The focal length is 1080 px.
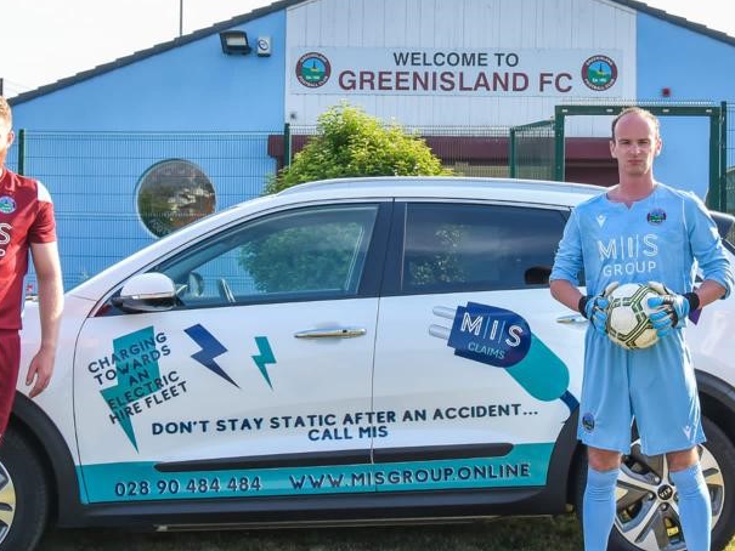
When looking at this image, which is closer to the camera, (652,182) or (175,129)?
(652,182)

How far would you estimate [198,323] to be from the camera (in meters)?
4.55

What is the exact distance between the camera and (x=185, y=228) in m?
4.82

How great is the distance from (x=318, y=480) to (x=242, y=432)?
14.8 inches

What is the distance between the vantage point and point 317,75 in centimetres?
1822

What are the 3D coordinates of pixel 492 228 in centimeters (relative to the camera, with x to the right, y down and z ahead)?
(55, -21, 478)

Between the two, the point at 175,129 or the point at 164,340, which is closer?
the point at 164,340

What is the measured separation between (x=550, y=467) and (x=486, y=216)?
44.3 inches

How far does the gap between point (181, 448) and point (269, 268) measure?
2.81 ft

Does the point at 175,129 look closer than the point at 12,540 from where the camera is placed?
No

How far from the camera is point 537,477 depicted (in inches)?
180

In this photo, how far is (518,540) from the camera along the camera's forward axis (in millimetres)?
5174

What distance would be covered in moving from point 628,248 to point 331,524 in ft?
5.69

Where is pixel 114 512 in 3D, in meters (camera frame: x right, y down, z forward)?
(-1.05, 0.99, 4.50)

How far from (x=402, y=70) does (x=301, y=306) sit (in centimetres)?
1403

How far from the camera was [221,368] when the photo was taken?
4506 mm

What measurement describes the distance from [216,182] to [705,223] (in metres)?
11.1

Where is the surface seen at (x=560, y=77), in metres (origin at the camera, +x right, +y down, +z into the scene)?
(3.24, -3.33, 18.24)

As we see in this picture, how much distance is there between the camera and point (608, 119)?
1762 cm

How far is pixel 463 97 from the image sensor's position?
1802cm

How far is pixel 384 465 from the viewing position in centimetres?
452
